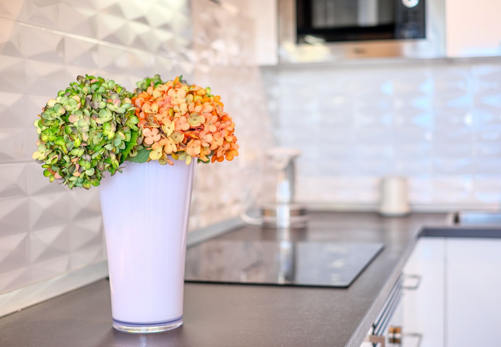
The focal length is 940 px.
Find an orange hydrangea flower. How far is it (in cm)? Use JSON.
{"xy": [184, 123], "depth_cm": 151.0}
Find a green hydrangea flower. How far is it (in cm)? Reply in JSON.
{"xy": [85, 132], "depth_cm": 145.4}
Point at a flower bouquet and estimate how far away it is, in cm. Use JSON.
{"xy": [141, 181], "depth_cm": 155.6}
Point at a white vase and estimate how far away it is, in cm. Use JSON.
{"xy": [147, 243], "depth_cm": 157.4}
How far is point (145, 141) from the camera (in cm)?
151.1
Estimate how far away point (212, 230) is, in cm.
273.8
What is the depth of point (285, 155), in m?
3.005
